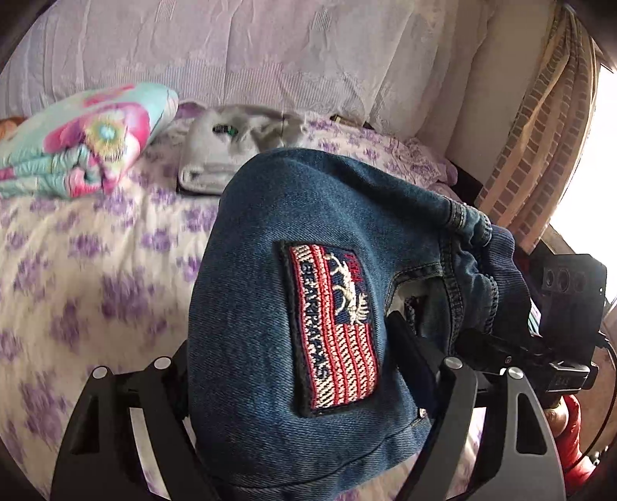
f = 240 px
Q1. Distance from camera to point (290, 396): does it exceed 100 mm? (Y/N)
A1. N

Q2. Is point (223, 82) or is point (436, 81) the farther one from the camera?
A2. point (436, 81)

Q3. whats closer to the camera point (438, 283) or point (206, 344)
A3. point (206, 344)

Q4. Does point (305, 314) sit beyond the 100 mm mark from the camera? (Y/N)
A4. N

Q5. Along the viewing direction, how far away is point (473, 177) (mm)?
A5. around 780 mm

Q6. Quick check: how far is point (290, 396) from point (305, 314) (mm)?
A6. around 26 mm

